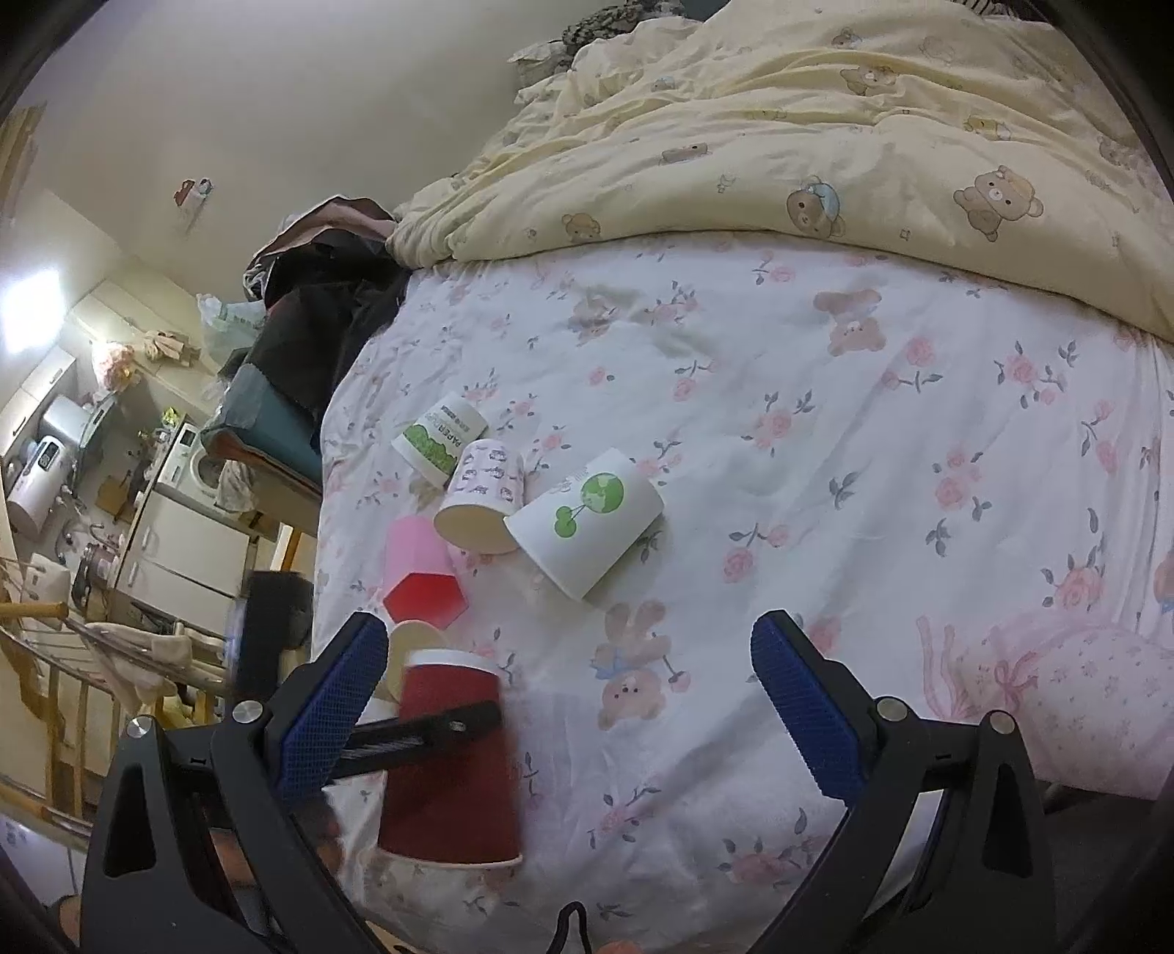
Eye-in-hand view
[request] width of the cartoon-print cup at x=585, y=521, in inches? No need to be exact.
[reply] 3 inches
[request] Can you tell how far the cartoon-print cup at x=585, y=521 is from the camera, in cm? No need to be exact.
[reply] 26 centimeters
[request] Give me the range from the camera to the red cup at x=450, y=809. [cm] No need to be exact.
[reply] 19 centimeters
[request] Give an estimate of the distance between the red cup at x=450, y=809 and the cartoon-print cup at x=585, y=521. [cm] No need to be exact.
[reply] 18 centimeters
